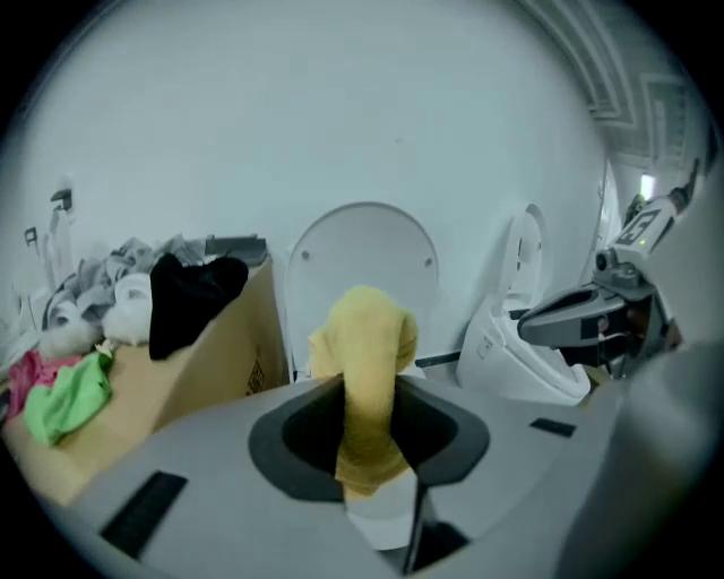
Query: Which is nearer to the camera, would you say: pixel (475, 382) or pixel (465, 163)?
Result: Pixel (465, 163)
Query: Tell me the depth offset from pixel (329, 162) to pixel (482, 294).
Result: 0.353 metres
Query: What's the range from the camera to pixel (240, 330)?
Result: 0.298 metres
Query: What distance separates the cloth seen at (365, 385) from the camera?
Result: 0.088 metres
